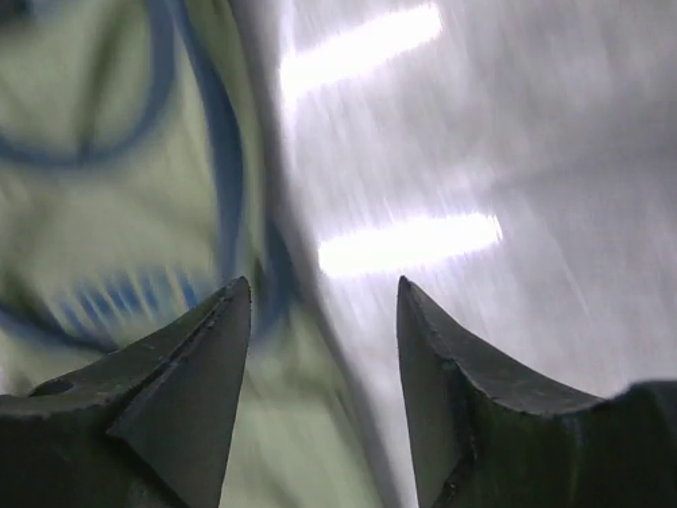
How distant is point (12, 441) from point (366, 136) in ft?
0.580

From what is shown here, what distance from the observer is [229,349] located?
12.4 cm

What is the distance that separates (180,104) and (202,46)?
0.038 metres

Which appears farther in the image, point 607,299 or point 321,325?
point 321,325

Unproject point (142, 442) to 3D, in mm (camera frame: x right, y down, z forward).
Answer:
(-27, 25, 73)

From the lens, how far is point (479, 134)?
190 millimetres

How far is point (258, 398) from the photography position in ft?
0.947

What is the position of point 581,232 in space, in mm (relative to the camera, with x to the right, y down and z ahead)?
(87, -8, 189)

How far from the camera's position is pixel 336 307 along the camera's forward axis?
0.804ft

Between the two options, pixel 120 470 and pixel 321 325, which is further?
pixel 321 325

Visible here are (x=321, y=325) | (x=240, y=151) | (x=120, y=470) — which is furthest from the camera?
(x=321, y=325)

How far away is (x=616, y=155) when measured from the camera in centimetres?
17.5

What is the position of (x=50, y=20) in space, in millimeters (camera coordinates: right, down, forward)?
(-139, -113, 249)

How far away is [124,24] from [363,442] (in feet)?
0.750

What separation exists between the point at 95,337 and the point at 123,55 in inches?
6.90

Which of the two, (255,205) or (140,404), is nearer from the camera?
(140,404)

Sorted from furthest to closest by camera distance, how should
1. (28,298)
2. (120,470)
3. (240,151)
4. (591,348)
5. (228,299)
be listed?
(28,298) → (240,151) → (591,348) → (228,299) → (120,470)

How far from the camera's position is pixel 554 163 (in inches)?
7.22

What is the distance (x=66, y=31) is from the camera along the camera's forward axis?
247 mm

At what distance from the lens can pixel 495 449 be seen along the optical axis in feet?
0.176

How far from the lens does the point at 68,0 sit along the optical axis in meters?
0.240

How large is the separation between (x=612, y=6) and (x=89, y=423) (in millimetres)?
178

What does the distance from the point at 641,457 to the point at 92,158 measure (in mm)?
286
